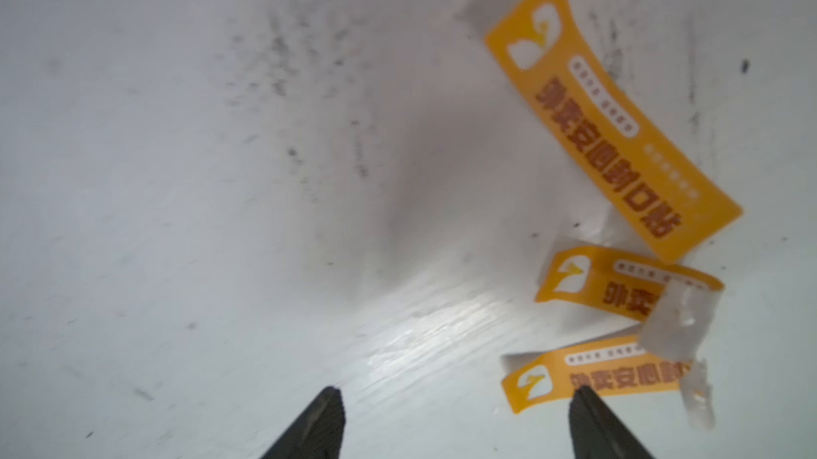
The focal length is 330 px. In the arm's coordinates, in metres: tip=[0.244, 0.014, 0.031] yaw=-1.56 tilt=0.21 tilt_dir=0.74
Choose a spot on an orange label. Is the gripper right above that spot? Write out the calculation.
Orange label: pixel (665, 196)
Where the gripper would land: (469, 344)
Error right in the picture ~ 0.050 m
Error up in the picture ~ 0.055 m
Picture right, in the arm's axes = (cos(yaw), sin(yaw)) = (cos(-1.56), sin(-1.56)) = (0.011, -1.000)
Picture up, in the arm's axes = (-sin(yaw), cos(yaw)) = (1.000, 0.011)
Move = error right * picture right + error up * picture up = 0.050 * (0.011, -1.000) + 0.055 * (1.000, 0.011) = (0.056, -0.049) m
New position = tip + move = (0.244, 0.014) + (0.056, -0.049) = (0.300, -0.035) m
Length of the move = sqrt(0.056**2 + (-0.049)**2) = 0.074 m
Lined up (within 0.02 m)? 0.074 >= 0.02, so no
